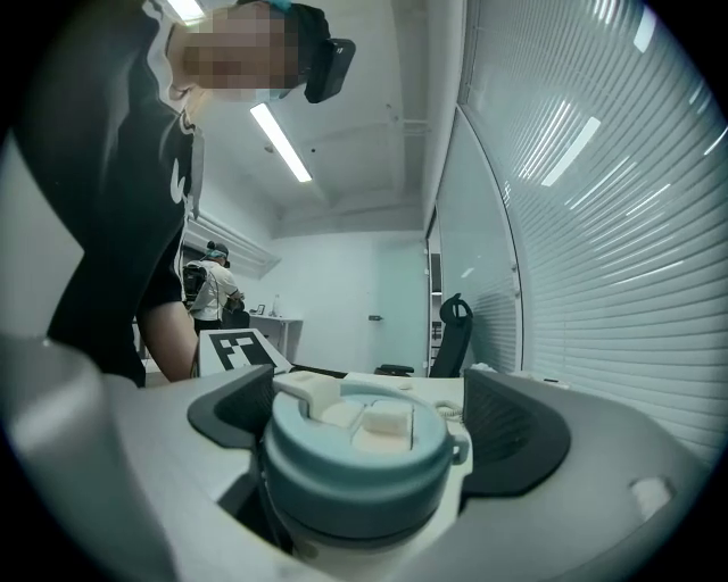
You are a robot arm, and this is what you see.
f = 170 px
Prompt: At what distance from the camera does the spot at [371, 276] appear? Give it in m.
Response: 2.750m.

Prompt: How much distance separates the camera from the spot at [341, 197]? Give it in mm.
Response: 3234mm.

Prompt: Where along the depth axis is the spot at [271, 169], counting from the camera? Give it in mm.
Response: 2411mm.

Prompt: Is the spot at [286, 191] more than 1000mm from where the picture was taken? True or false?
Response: True.

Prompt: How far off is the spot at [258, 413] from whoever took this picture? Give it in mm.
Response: 62mm.

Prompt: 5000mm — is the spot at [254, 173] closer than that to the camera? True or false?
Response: True.

